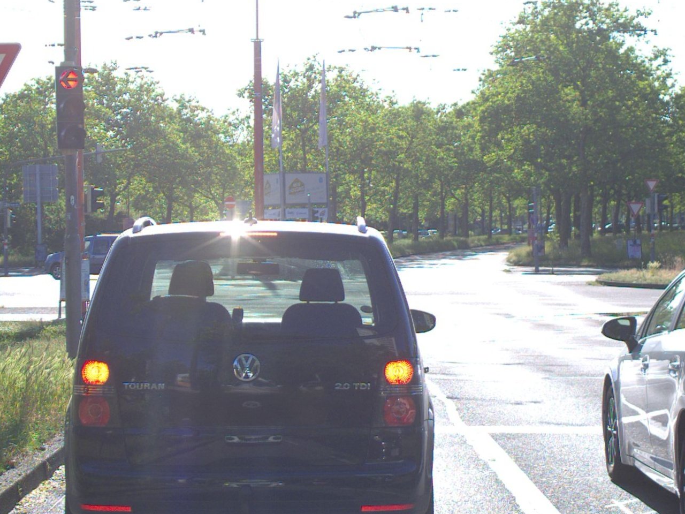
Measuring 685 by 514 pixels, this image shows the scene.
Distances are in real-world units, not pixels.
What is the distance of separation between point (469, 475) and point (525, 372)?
10301 mm

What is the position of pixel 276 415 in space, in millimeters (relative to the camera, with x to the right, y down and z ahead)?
(-288, 688, 8006)

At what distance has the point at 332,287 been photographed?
8485mm

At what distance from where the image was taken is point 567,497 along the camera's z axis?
11.0 metres

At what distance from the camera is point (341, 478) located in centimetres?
793

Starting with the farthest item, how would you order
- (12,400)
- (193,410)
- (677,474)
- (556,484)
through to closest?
(12,400) → (556,484) → (677,474) → (193,410)

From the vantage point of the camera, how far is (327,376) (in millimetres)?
8015

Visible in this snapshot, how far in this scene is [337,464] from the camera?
7.99 m

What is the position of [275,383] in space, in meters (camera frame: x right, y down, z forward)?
(-0.29, 0.55, 7.97)

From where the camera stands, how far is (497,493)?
11203 mm

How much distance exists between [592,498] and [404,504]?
3.36m

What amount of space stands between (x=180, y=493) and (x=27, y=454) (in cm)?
397

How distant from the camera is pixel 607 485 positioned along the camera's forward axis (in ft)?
38.6

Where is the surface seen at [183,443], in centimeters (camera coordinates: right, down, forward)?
(-70, 82, 808)

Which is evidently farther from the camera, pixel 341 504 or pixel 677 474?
pixel 677 474

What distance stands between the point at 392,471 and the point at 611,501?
3276 mm

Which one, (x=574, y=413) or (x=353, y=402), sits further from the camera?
(x=574, y=413)

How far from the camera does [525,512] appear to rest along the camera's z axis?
411 inches

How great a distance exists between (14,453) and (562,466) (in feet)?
12.3

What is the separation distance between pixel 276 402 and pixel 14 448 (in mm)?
4508

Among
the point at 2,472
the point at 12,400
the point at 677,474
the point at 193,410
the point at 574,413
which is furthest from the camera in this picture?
the point at 574,413

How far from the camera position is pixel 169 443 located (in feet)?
26.4

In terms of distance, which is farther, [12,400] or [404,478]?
[12,400]
